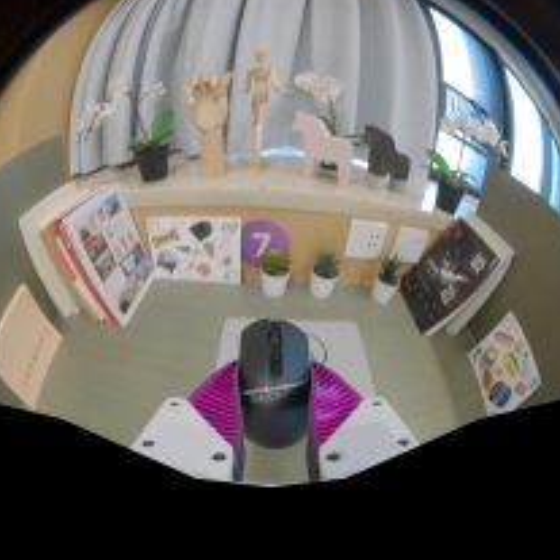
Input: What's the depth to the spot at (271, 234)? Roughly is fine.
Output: ~65 centimetres.
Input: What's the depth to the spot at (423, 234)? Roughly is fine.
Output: ~64 centimetres.
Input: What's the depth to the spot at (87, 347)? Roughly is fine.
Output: ~46 centimetres.
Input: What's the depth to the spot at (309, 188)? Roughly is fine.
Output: ~60 centimetres.
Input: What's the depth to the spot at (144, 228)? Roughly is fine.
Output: ~61 centimetres.
